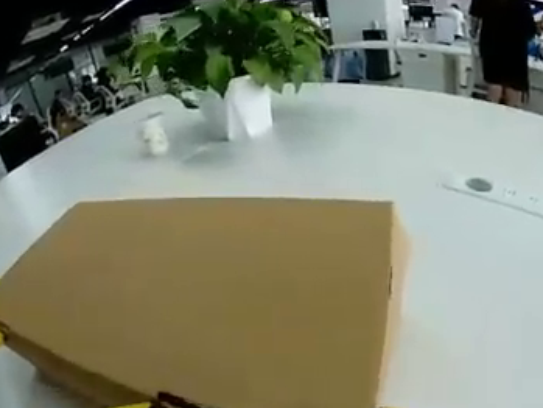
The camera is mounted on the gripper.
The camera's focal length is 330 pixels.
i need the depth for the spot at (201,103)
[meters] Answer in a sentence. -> Seen from the camera, the spot at (201,103) lies at a depth of 0.634 meters.
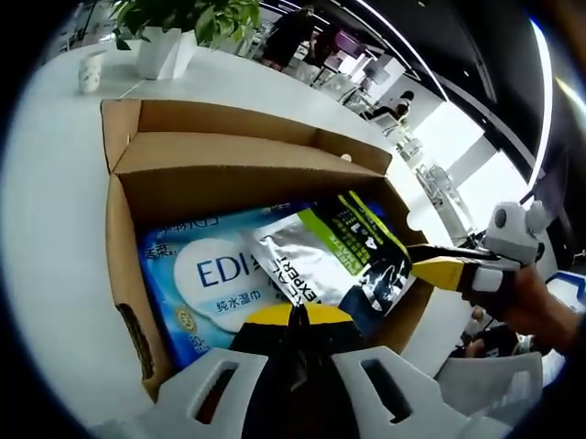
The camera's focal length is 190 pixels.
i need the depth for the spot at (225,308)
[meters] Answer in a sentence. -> Seen from the camera, the spot at (225,308) lies at a depth of 0.112 meters.
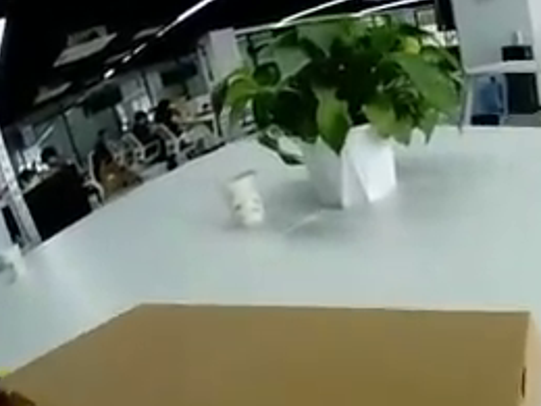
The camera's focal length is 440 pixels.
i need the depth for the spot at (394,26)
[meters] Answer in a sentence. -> Seen from the camera, the spot at (394,26) lies at a depth of 0.604 meters.
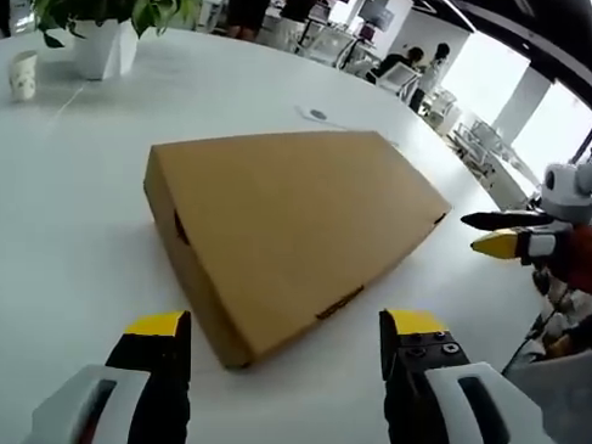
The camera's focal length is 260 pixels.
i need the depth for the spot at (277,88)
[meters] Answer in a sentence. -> Seen from the camera, the spot at (277,88) lies at a depth of 0.556 meters.
